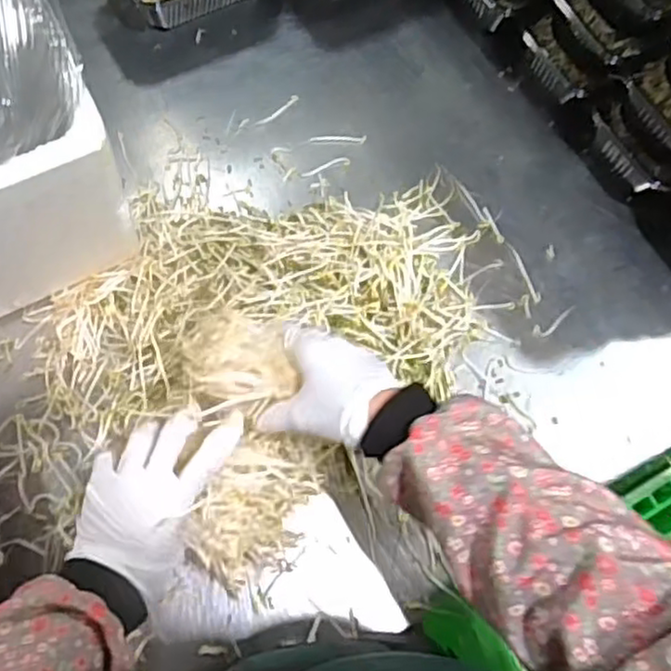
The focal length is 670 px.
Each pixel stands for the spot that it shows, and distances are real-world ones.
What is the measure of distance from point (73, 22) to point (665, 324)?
713mm

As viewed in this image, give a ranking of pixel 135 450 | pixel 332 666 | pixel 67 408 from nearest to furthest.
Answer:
pixel 332 666 → pixel 135 450 → pixel 67 408

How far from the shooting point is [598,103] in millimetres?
725

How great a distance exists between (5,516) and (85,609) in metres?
0.190

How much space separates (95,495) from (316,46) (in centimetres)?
54.2

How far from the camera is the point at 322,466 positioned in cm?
60.8

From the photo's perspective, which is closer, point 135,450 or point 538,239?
point 135,450

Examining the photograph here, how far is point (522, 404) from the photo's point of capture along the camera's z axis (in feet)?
2.192

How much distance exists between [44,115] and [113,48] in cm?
33.4

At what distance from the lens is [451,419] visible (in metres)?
0.456

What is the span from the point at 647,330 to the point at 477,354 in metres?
0.174

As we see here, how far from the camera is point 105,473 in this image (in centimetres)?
50.9

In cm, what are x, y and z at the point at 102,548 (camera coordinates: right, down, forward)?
(-16.6, 14.9, 48.4)

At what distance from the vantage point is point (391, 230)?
2.256 feet

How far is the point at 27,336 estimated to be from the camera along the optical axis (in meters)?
0.615

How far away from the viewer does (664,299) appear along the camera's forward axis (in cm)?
72.0

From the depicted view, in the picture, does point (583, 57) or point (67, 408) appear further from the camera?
point (583, 57)

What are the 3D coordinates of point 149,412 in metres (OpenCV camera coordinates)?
(-0.168, 0.068, 0.606)

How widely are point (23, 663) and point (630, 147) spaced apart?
2.275 ft

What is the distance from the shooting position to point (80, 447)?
1.957 feet

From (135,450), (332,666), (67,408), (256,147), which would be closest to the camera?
(332,666)

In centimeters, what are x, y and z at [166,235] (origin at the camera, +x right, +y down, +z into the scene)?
(-16.8, -10.0, 64.8)
